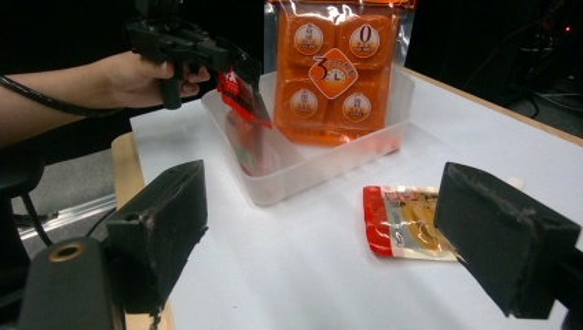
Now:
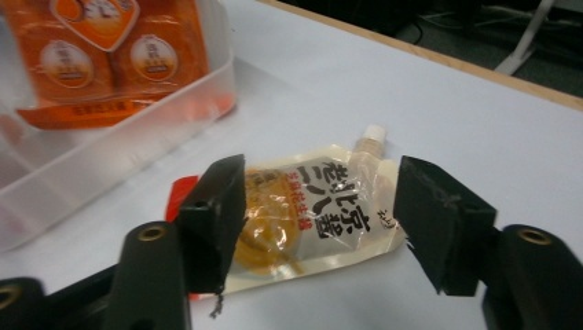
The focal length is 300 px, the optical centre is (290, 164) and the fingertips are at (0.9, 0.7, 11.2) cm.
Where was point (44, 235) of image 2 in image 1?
[281, 202]
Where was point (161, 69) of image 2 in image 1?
[358, 114]
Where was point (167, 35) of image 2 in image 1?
[369, 94]
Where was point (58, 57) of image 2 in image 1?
[301, 98]
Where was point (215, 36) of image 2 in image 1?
[398, 99]
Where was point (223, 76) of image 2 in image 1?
[400, 127]
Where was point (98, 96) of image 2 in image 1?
[312, 125]
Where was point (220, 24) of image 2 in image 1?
[406, 92]
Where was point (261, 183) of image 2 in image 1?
[430, 199]
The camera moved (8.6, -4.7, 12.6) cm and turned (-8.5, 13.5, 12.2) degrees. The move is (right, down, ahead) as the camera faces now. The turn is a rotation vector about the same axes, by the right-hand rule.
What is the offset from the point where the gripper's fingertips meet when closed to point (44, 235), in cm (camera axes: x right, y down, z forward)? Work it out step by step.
In image 1: (281, 202)
Lens distortion: small
Corrected for the turn = (281, 202) rotated by (8.5, -13.5, -12.2) degrees = (213, 167)
Shift in x = 213 - 44 = 169 px
Pixels from centre = 213 - 290 = -77 px
Depth = (focal length * move right - pixels from centre * move ahead) / shift = (300 * 8.6 - (-77) * 12.6) / 169 = (2580 - (-970.2)) / 169 = 3550.2 / 169 = 21.0 cm
Right of the camera: about -17.4 cm
Down from the camera: about 5.1 cm
Offset = (right, down, depth) - fingertips = (-17.4, 5.1, 21.0) - (0.9, 0.7, 11.2) = (-18.3, 4.4, 9.8) cm
Between the fingers? no
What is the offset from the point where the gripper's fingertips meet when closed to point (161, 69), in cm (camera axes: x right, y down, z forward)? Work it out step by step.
In image 1: (358, 114)
Lens distortion: small
Corrected for the turn = (358, 114) rotated by (8.5, -13.5, -12.2) degrees = (271, 62)
Shift in x = 271 - 161 = 110 px
Pixels from centre = 271 - 290 = -19 px
Depth = (focal length * move right - pixels from centre * move ahead) / shift = (300 * 8.6 - (-19) * 12.6) / 110 = (2580 - (-239.4)) / 110 = 2819.4 / 110 = 25.6 cm
Right of the camera = (x - centre x) * depth / focal length = (161 - 290) * 25.6 / 300 = -11.0 cm
Down from the camera = (y - centre y) * depth / focal length = (69 - 164) * 25.6 / 300 = -8.1 cm
Offset = (right, down, depth) - fingertips = (-11.0, -8.1, 25.6) - (0.9, 0.7, 11.2) = (-11.9, -8.8, 14.4) cm
Between the fingers? no
